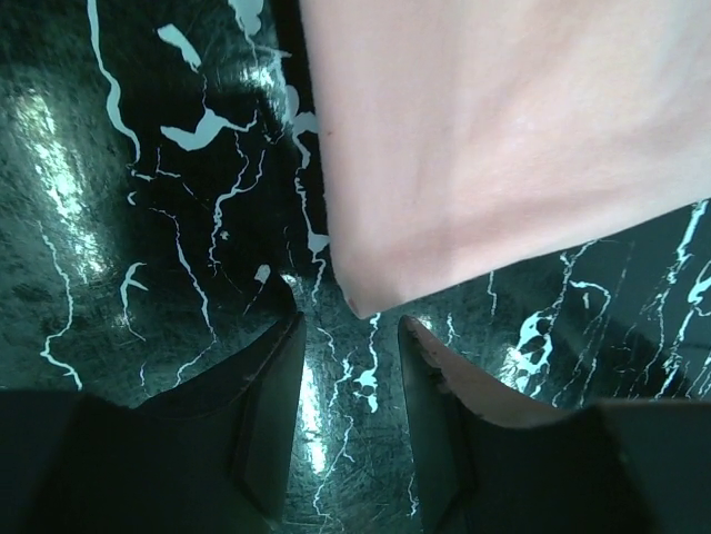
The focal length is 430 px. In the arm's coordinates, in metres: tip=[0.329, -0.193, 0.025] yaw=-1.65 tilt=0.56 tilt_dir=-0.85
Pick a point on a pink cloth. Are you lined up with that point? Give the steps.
Pink cloth: pixel (497, 132)
Going straight down, the gripper lands at: (336, 307)
Error right in the image ≈ 0.048 m
Error up in the image ≈ 0.062 m
Image right, in the arm's axes = (cos(yaw), sin(yaw)) = (cos(-1.65), sin(-1.65)) = (-0.079, -0.997)
Image up, in the arm's axes = (-sin(yaw), cos(yaw)) = (0.997, -0.079)
Move = error right × image right + error up × image up = 0.048 × (-0.079, -0.997) + 0.062 × (0.997, -0.079) = (0.058, -0.053) m
Target = tip + move = (0.329, -0.193) + (0.058, -0.053) = (0.387, -0.246) m
Length of the move = √(0.058² + (-0.053)²) = 0.079 m
Lined up (within 0.02 m)? 0.079 ≥ 0.02, so no
